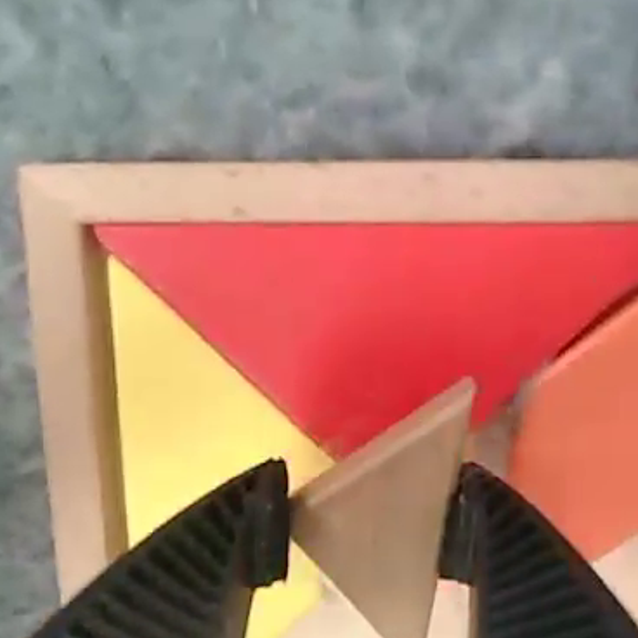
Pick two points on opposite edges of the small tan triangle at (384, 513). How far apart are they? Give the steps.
Real span: about 2.4 cm
Opposite edges: (295, 496), (443, 525)
Span in pixels = sqrt((443 - 295)^2 + (525 - 496)^2) = 151 px
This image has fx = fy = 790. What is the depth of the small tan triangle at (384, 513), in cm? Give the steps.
Distance from the camera = focal length * real span / span in pixels = 790 * 2.4 / 151 = 12.6 cm
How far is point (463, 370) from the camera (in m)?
0.14
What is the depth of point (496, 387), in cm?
13.9
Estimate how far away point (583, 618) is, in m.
0.10
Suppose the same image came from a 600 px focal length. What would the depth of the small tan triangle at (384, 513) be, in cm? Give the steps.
Distance from the camera = focal length * real span / span in pixels = 600 * 2.4 / 151 = 9.5 cm
